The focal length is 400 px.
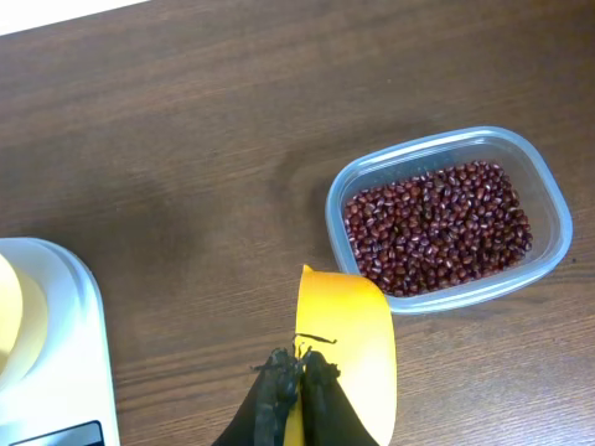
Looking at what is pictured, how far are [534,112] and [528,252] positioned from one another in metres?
0.165

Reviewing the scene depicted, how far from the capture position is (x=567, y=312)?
32.0cm

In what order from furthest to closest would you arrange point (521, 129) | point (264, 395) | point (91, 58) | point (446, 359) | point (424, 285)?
1. point (91, 58)
2. point (521, 129)
3. point (446, 359)
4. point (424, 285)
5. point (264, 395)

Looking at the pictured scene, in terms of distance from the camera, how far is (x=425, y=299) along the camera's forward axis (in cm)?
26.0

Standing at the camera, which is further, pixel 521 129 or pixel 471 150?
pixel 521 129

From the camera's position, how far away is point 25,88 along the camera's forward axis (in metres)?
0.425

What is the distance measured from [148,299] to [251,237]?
0.335 ft

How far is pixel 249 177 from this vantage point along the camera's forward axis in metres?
0.376

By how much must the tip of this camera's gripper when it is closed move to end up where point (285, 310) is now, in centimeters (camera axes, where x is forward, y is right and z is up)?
(24.0, -1.0, -3.8)

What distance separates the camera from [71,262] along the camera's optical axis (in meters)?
0.334

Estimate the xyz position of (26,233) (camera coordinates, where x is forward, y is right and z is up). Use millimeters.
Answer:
(371, -250, -10)

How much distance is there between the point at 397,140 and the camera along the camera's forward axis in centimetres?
37.9

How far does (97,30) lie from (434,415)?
50.6cm

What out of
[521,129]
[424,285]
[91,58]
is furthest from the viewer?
[91,58]

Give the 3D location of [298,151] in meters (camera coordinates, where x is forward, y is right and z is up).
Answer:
(0.382, 0.001, 0.068)

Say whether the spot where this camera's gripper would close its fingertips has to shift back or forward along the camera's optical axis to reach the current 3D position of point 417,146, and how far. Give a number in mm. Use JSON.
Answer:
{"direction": "forward", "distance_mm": 200}

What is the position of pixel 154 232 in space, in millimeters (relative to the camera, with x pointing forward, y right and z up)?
(364, -129, -8)

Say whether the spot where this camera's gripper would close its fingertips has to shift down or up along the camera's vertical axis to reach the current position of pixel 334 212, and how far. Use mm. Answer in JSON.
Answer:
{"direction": "up", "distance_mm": 42}

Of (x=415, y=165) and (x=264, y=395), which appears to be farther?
(x=415, y=165)

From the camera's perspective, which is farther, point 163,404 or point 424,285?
point 163,404

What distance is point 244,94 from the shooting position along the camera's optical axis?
406 mm

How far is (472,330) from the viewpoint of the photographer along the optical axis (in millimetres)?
320

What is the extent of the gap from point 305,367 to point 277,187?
0.966ft

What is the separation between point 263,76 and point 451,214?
0.235 metres

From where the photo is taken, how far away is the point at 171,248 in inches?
14.11

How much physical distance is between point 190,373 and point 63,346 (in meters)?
0.096

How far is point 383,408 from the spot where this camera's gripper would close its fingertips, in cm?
3.1
